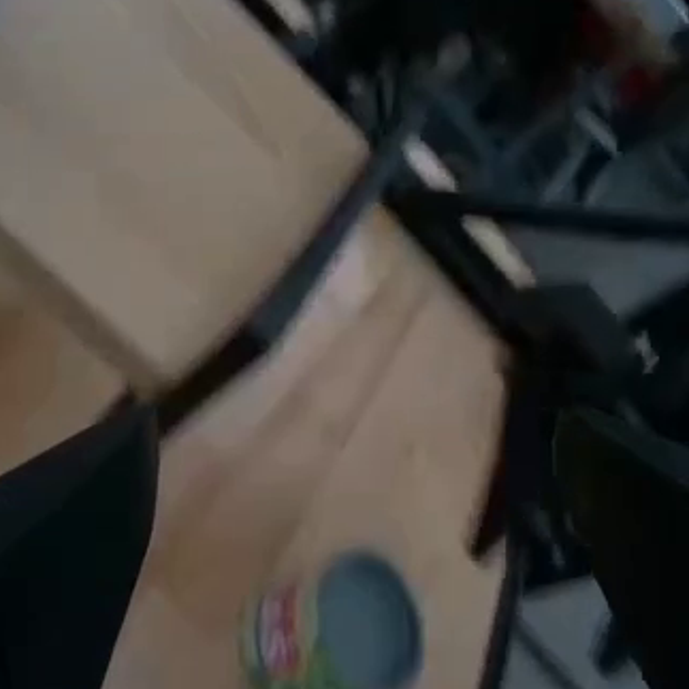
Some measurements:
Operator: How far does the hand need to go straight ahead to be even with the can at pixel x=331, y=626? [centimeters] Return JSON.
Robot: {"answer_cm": 13.4}
